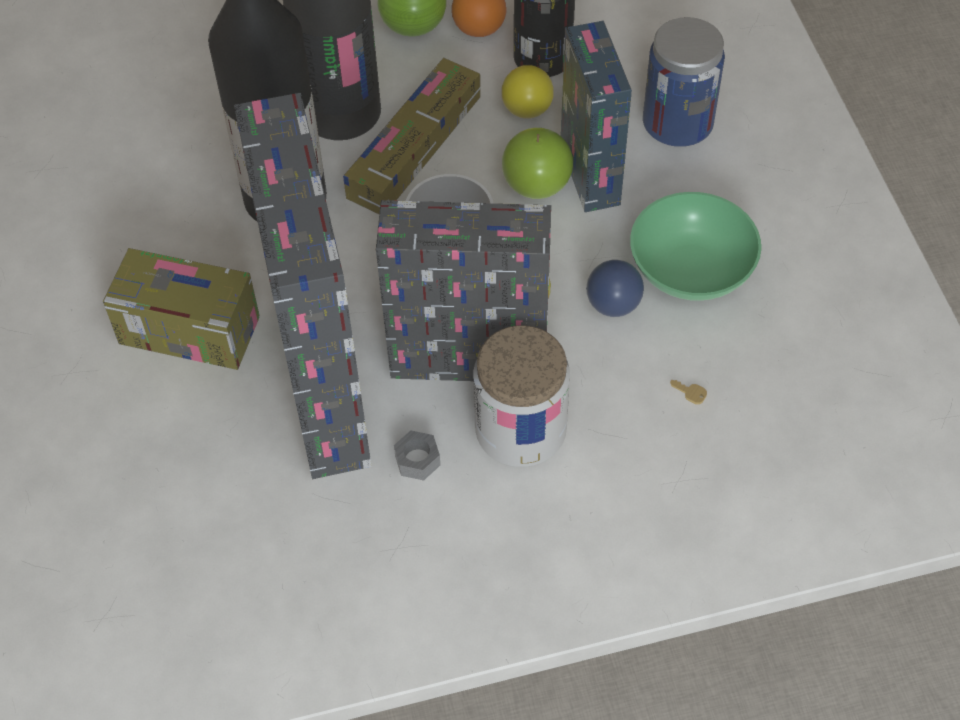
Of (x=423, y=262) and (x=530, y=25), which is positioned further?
(x=530, y=25)

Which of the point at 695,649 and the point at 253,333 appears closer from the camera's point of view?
the point at 253,333

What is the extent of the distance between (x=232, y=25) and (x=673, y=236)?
49.5cm

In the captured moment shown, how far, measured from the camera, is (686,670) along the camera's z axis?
232.0 centimetres

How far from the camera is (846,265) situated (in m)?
1.584

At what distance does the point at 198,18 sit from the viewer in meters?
1.790

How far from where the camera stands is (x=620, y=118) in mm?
1514

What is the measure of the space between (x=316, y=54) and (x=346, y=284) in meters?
0.235

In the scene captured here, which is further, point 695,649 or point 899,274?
point 695,649

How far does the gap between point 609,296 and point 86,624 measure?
0.574 metres

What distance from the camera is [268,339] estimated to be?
5.065 ft

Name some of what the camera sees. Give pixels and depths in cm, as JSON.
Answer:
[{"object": "jar", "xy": [521, 395], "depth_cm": 136.3}]

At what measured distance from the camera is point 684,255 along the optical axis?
5.211 feet

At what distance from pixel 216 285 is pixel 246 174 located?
0.138 m

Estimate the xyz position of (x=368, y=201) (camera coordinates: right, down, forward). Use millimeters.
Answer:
(-116, -165, 1619)

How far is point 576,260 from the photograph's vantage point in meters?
1.592

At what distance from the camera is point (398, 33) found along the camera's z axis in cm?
175.0

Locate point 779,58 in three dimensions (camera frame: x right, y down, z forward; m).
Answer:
(0.335, -0.337, 1.742)
